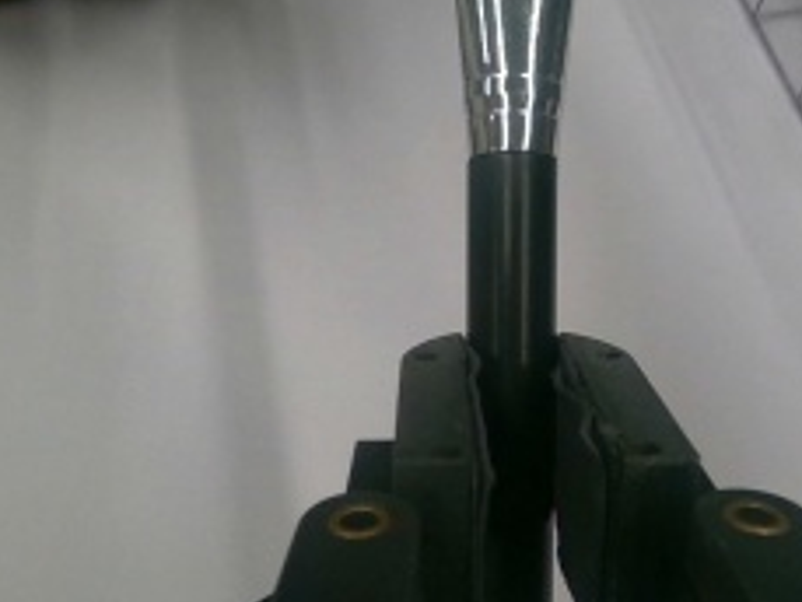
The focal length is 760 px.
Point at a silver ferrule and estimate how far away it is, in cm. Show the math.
Position in the image: (499, 1)
Endpoints: (464, 42), (565, 42)
Span in the image = 565 - 464 = 101 px
Physical span: about 1.1 cm
Depth = focal length * physical span / span in the image = 760 * 1.1 / 101 = 8.3 cm
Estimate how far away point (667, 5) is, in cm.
28.8
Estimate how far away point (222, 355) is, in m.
0.228
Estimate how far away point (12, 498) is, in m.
0.210
